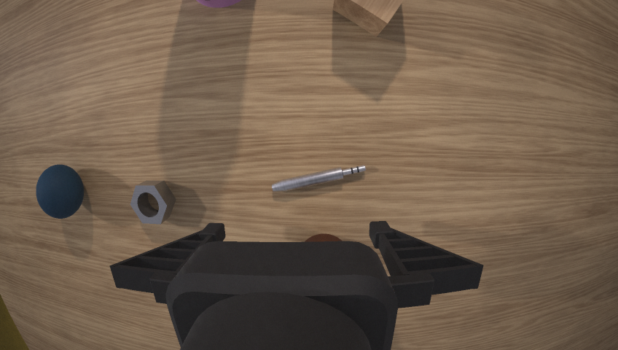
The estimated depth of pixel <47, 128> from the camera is 17.3 cm.
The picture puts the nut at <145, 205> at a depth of 17.7 cm.
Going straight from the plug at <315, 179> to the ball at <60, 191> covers 17.3 cm.
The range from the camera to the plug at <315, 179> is 16.8 cm.
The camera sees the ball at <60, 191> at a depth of 15.0 cm.
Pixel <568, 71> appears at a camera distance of 15.0 cm.
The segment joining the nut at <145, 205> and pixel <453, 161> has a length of 20.3 cm.
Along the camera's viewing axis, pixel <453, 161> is 17.0 cm out.
